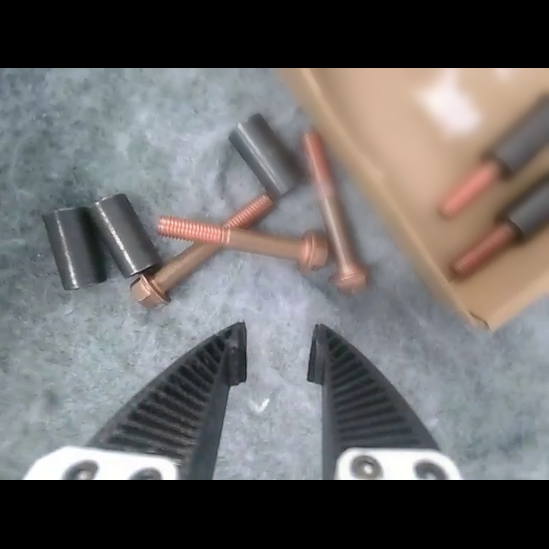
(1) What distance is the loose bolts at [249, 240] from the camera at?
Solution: around 17.3 cm
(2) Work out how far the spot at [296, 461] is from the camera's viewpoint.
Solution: around 19.9 cm
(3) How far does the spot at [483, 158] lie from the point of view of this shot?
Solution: around 18.0 cm
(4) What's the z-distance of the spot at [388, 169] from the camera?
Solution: around 18.1 cm
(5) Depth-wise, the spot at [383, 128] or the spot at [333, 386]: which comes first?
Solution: the spot at [333, 386]
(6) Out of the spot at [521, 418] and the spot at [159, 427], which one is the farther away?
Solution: the spot at [521, 418]
